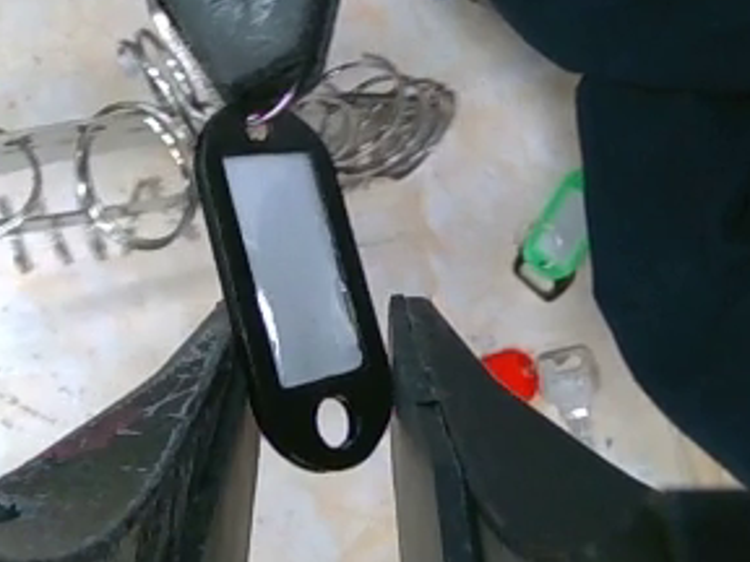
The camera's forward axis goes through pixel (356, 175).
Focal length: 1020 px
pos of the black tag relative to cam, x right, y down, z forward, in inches (-0.4, 0.3, 5.2)
